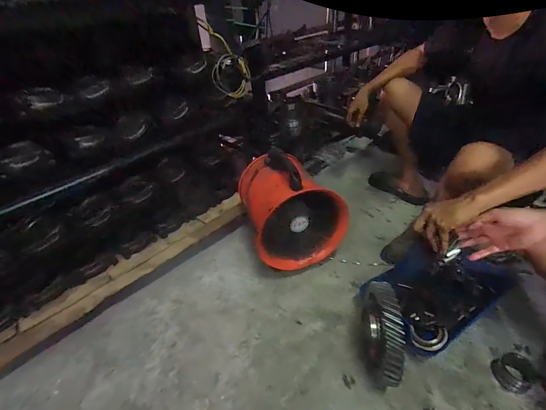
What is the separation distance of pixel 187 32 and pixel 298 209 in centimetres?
62.2

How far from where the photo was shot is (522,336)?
2.548ft

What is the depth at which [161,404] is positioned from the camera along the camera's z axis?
723 mm

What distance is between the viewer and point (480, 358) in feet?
2.41

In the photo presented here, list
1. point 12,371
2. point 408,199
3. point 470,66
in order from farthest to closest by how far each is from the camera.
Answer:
1. point 408,199
2. point 470,66
3. point 12,371

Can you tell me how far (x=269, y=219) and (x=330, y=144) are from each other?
2.770 ft

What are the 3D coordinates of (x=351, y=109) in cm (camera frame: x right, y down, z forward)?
(32.1, -39.2, 120.3)

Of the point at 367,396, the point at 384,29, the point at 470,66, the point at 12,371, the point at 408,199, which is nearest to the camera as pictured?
the point at 367,396

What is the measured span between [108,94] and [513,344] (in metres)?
1.25

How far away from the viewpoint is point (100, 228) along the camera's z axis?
0.92 meters

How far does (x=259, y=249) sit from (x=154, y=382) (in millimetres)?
448

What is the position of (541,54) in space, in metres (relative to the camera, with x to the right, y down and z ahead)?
(0.784, -0.439, 0.857)

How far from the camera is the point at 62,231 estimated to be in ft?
2.75

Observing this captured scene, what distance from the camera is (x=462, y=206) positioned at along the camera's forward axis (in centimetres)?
60.2

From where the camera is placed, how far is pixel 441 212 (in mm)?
627

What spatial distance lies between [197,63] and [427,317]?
1.01m

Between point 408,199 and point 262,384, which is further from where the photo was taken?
point 408,199

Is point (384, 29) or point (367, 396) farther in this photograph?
point (384, 29)

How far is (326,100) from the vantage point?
163.2cm

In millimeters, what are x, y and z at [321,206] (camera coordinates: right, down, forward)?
(152, 6, 925)

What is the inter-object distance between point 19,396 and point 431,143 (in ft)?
5.01

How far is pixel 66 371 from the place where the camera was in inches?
31.83
